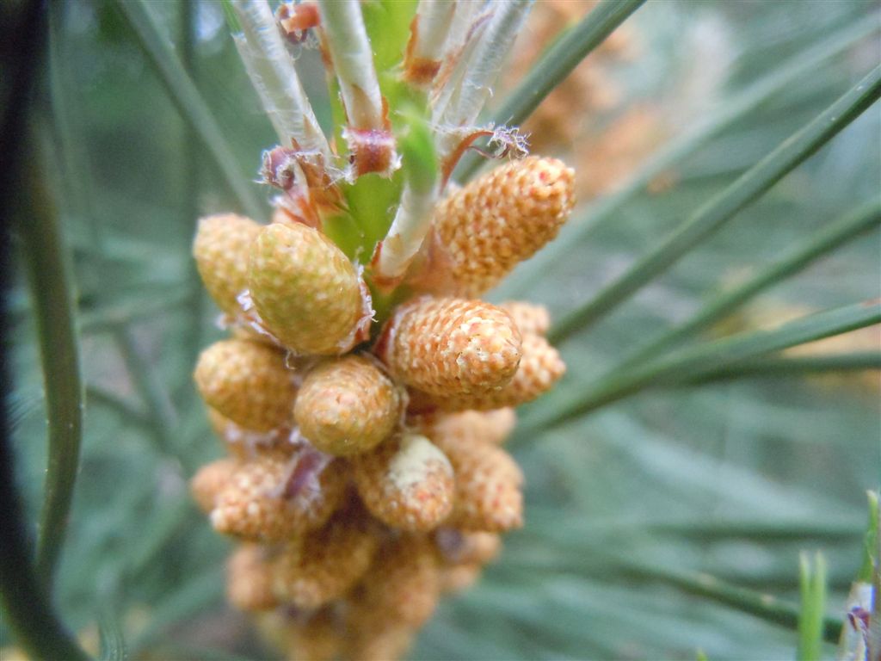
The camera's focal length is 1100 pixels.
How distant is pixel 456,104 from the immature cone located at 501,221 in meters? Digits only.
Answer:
0.008
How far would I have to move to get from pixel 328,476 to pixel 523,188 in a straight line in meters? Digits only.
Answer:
0.027
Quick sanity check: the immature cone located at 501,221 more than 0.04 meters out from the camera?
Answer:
yes
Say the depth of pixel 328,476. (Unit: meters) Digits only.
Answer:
0.083
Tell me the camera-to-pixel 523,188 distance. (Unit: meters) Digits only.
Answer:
0.070
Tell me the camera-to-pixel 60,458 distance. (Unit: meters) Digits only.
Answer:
0.071
